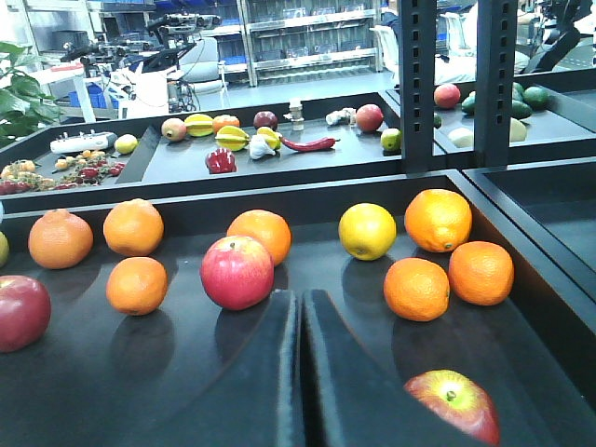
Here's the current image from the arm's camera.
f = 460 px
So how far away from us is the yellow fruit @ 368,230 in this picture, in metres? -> 0.659
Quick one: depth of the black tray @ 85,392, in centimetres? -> 50.7
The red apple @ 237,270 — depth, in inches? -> 22.7
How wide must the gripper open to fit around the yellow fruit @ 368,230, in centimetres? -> 8.5
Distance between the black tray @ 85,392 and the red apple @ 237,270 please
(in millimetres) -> 209
